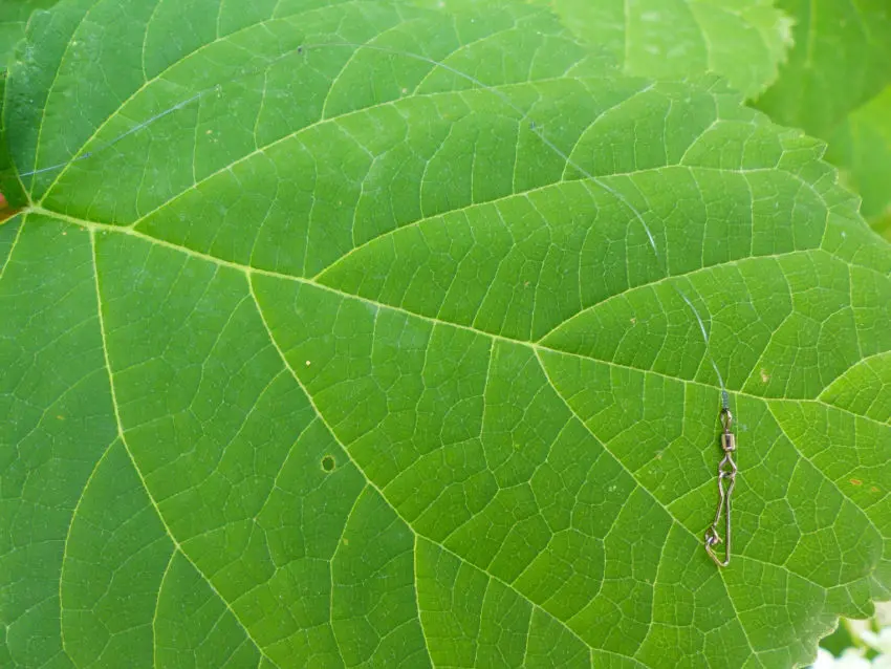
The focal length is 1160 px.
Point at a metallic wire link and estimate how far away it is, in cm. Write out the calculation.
Position in the image: (722, 493)
Opposite edges: (718, 564), (729, 409)
Size in the image = sqrt((729 - 718)^2 + (564 - 409)^2) = 155 px
Real size ≈ 3.1 cm
Distance from the camera = focal length * real size / size in the image = 1160 * 3.1 / 155 = 23.2 cm
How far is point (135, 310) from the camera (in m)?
0.23
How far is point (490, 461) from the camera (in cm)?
23.0
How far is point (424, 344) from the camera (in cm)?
23.2
